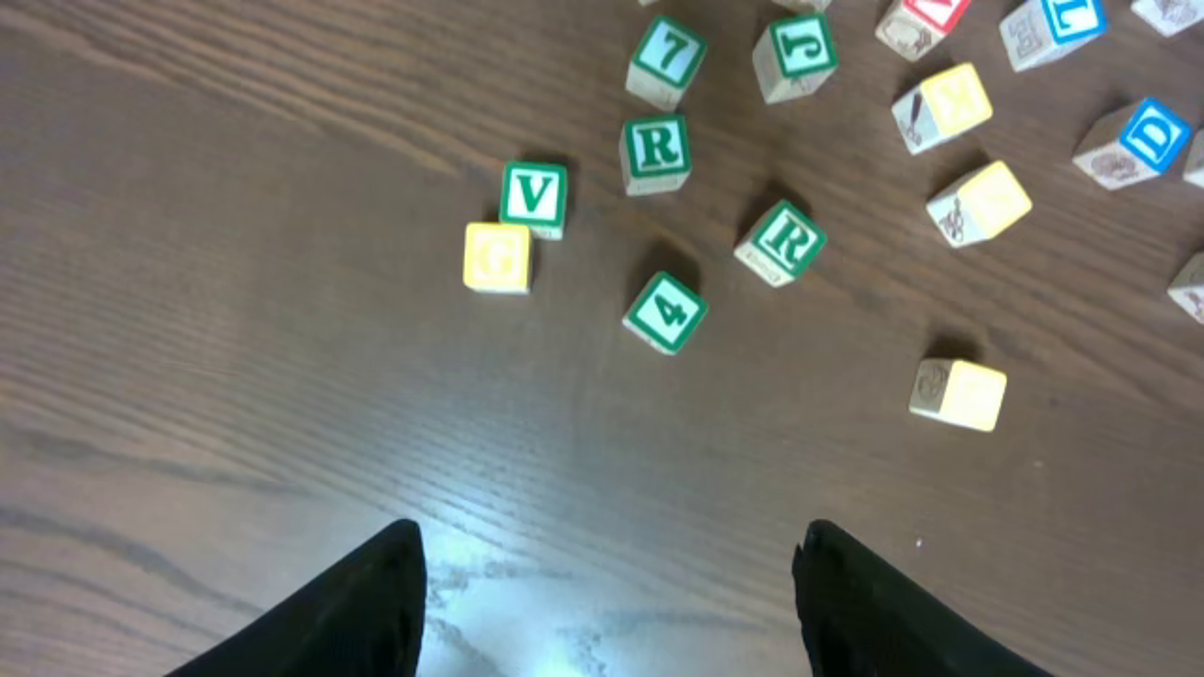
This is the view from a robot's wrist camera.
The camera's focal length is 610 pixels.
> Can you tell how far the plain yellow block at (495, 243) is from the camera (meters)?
0.293 m.
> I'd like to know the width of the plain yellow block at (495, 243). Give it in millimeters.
Looks like 30 mm.
